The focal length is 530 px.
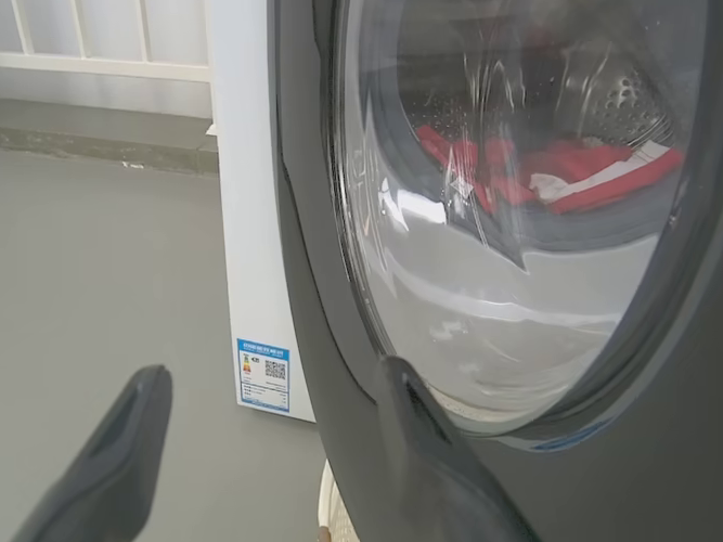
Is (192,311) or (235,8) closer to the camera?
(235,8)

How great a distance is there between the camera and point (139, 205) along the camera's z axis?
1.079 meters

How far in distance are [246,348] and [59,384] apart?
0.962ft

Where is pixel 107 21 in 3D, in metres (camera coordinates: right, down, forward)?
(-0.541, -0.539, 1.081)

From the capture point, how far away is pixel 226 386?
2.305ft

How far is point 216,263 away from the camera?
36.43 inches

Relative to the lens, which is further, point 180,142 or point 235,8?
point 180,142

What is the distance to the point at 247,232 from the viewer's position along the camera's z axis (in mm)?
511

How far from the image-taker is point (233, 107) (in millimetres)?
442

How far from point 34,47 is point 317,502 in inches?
46.34

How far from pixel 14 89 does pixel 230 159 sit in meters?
1.146

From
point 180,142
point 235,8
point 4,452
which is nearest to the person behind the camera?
point 235,8

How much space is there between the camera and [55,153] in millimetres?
1245

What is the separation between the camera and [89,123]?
3.939 feet

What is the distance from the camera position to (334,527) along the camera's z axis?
0.424 m

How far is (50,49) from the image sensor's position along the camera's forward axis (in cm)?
112.6

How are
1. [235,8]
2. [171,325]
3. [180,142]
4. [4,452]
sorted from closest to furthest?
[235,8] → [4,452] → [171,325] → [180,142]

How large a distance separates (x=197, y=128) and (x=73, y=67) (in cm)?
30.8

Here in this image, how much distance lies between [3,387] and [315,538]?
466mm

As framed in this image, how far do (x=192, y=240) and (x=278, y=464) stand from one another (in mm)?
531

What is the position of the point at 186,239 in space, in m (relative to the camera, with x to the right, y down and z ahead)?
(-0.337, -0.062, 1.001)

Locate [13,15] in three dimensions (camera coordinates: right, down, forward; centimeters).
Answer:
(-76.6, -57.0, 108.0)
